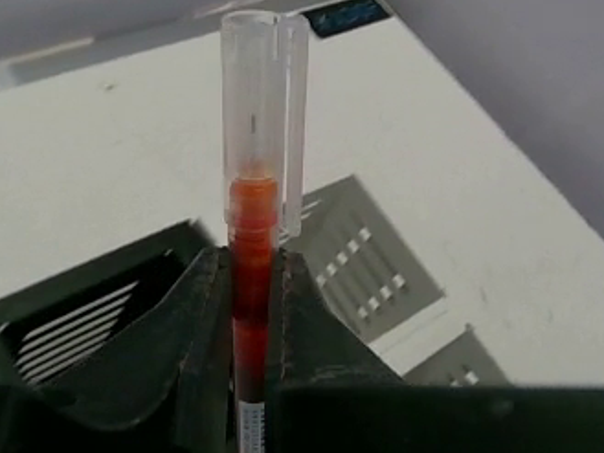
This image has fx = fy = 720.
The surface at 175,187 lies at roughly 47.4 centimeters from the camera.
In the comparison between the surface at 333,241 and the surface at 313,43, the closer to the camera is the surface at 333,241.
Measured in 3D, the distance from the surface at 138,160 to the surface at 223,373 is 38.5 centimeters.
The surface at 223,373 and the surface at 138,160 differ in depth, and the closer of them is the surface at 223,373.
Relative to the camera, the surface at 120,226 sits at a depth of 44.1 centimeters.
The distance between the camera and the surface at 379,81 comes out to 62.7 centimeters.
